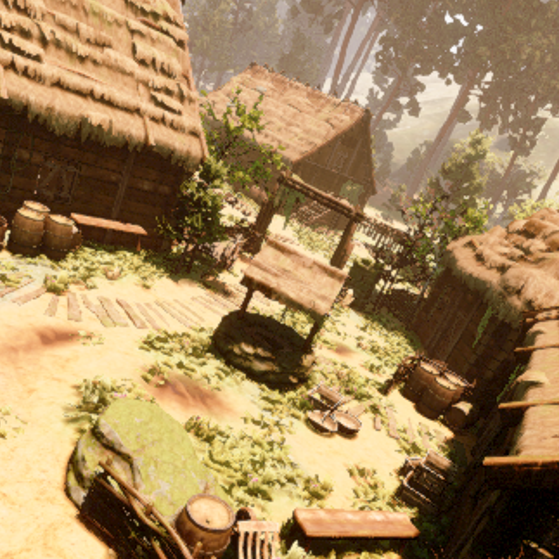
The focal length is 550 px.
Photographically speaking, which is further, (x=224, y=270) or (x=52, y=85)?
(x=224, y=270)

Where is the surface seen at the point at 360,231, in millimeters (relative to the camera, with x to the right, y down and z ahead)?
(6216, -3383, 43586)

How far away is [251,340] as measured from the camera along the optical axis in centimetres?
1287

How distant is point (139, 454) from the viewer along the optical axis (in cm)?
751

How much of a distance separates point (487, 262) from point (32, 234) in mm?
14332

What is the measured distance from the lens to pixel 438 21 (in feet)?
199

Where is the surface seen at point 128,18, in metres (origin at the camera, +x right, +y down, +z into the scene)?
(-4.49, -7.56, 17.82)

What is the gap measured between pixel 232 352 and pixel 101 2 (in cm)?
1115

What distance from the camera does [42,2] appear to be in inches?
605

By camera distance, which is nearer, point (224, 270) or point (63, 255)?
point (63, 255)

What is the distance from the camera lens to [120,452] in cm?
746

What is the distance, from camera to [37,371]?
985 centimetres

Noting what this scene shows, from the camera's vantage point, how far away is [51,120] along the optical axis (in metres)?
14.8

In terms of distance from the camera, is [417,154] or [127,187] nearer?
[127,187]

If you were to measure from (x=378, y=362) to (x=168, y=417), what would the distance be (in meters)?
10.1

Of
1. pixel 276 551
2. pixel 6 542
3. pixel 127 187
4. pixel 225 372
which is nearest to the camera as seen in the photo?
pixel 6 542

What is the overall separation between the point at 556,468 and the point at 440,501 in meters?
6.15

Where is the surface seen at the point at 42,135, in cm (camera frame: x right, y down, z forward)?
(-622, -362, 1520)

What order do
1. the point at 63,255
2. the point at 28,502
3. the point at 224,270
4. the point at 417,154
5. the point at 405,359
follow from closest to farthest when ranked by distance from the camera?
the point at 28,502, the point at 63,255, the point at 405,359, the point at 224,270, the point at 417,154

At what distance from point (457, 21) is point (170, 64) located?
4709 cm

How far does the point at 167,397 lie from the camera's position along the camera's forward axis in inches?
416

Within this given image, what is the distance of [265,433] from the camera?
35.4 feet

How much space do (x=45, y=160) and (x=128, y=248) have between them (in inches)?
149
